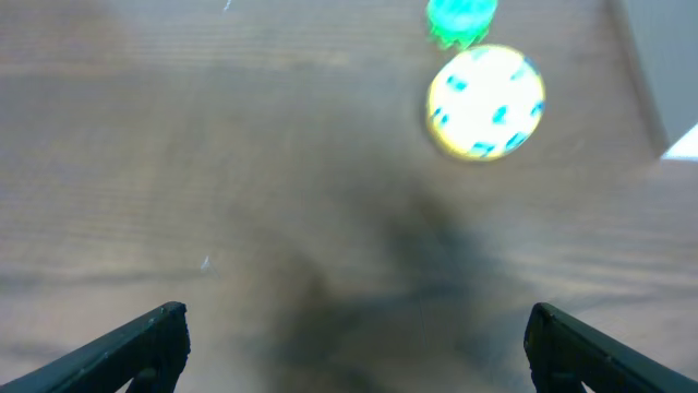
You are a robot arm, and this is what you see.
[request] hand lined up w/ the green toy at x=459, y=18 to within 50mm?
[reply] No.
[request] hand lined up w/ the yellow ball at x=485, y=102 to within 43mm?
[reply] No.
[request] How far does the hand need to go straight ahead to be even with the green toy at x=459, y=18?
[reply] Roughly 236mm.
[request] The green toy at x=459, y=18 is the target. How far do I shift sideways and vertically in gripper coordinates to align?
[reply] Move the gripper 84mm to the right and 77mm up.
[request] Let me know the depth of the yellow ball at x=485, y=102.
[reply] Roughly 185mm from the viewpoint.
